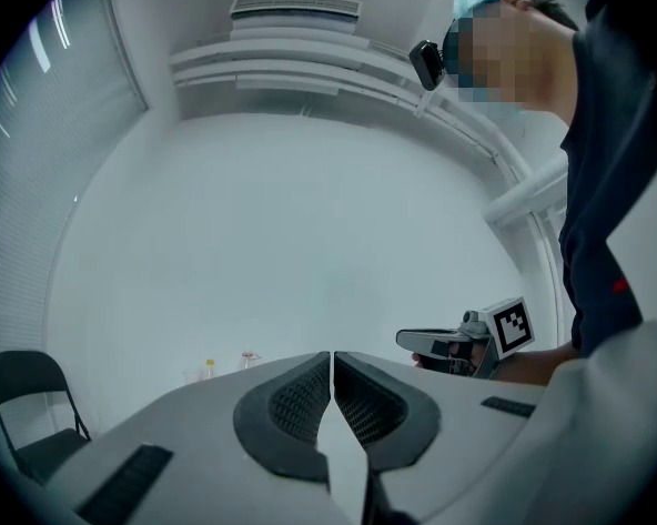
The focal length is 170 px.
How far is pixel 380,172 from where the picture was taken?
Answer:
105.4 centimeters
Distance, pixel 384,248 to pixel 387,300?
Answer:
27.1 centimeters
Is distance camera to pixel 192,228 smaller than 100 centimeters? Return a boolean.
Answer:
true
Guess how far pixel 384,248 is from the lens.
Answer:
84.5 centimeters
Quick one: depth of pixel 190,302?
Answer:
59.4 centimeters
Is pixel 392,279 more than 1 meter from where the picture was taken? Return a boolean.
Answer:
false
